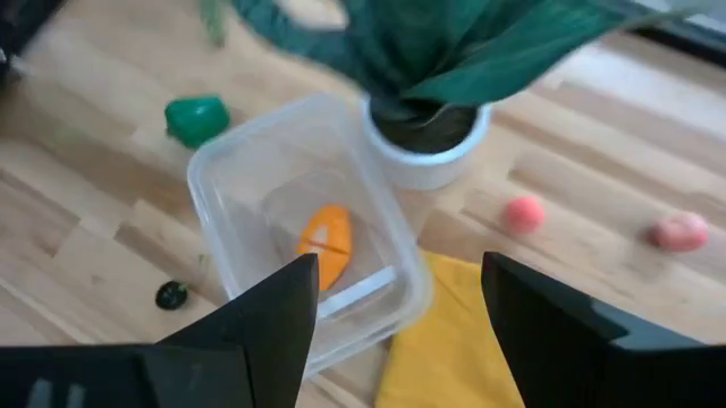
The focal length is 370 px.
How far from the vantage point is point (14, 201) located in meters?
0.357

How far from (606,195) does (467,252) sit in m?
0.131

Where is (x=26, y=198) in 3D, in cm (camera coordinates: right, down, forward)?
(-33.7, -0.6, 35.6)

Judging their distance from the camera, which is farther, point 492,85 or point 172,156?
point 172,156

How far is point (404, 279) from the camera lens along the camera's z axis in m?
0.312

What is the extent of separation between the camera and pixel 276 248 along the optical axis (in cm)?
32.6

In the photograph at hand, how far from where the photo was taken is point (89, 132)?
0.368 meters

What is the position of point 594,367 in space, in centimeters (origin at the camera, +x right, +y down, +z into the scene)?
(3.7, 2.7, 6.0)

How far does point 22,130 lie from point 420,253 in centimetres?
42.2

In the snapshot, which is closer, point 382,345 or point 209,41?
point 382,345

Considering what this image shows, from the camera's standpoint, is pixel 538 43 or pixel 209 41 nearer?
pixel 538 43

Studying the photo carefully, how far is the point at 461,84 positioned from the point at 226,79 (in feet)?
0.938

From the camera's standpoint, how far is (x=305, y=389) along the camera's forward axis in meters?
0.298

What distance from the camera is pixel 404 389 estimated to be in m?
0.282

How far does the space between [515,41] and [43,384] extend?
0.553 feet

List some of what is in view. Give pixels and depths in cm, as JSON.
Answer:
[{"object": "white pot", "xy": [430, 149], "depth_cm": 26.4}, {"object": "tupperware", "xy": [297, 215], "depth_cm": 33.1}]

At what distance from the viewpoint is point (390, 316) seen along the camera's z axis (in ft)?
0.967

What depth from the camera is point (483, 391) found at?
0.922ft
